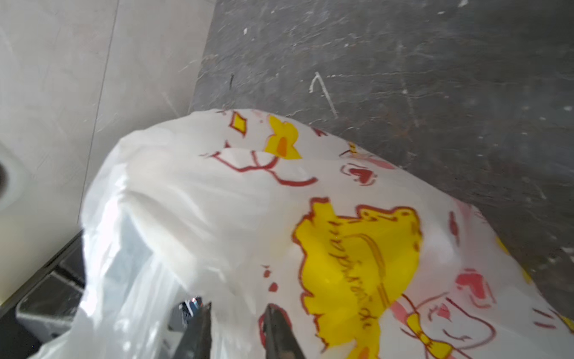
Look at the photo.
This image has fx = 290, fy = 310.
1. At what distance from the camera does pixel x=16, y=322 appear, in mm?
118 millimeters.
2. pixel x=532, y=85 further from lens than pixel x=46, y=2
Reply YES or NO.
NO.
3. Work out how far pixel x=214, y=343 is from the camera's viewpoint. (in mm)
91 millimeters.
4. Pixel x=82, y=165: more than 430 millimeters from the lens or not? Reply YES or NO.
YES.
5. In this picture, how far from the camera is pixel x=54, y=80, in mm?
488 millimeters.
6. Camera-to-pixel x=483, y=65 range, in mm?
253 millimeters.
